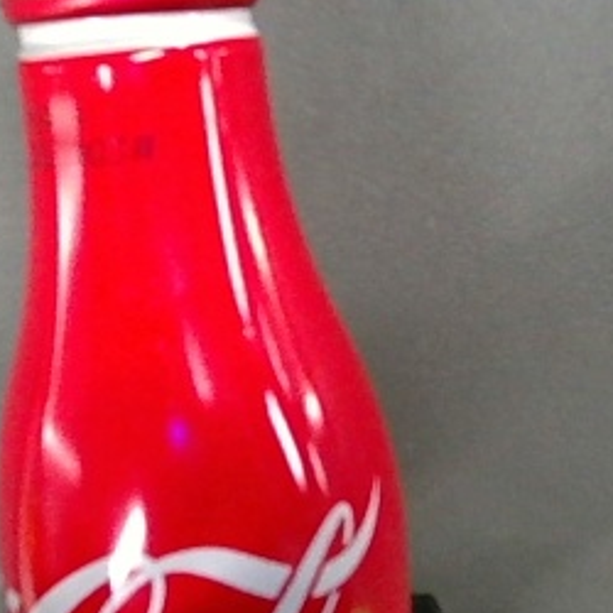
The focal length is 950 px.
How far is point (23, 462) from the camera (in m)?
0.107
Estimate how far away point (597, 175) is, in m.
0.159
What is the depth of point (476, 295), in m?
0.161
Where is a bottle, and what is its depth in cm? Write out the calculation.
Position in the image: (204, 533)
Endpoints: (14, 374), (357, 357)
Span in pixels = √((357 − 14)² + (374 − 357)²) = 343 px
Physical span ≈ 4.0 cm
Distance from the camera = focal length × physical span / span in pixels = 950 × 4.0 / 343 = 11.1 cm
